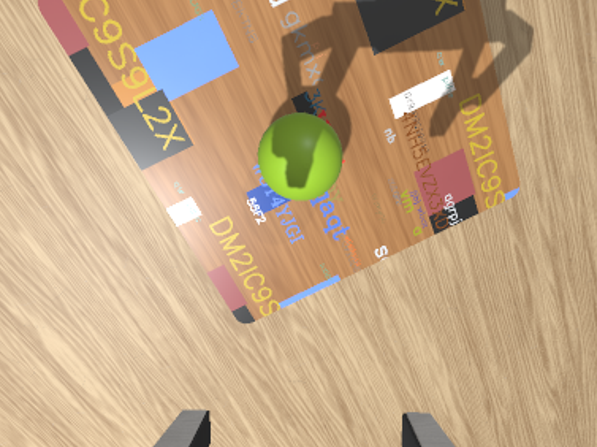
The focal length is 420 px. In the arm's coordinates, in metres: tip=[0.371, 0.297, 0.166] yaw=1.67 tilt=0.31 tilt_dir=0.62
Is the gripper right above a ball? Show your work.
Ball: pixel (300, 156)
Where the gripper would land: (269, 236)
Gap right in the picture ≈ 0.017 m
Gap up in the picture ≈ 0.073 m
Picture right, in the arm's axes = (cos(yaw), sin(yaw)) = (cos(1.67), sin(1.67)) = (-0.099, 0.995)
Picture up, in the arm's axes = (-sin(yaw), cos(yaw)) = (-0.995, -0.099)
Move = gap right × picture right + gap up × picture up = 0.017 × (-0.099, 0.995) + 0.073 × (-0.995, -0.099) = (-0.074, 0.010) m
Goal = tip + move = (0.371, 0.297) + (-0.074, 0.010) = (0.297, 0.307) m
Length of the move = √((-0.074)² + 0.010²) = 0.075 m
Lined up (within 0.02 m)? 0.075 ≥ 0.02, so no
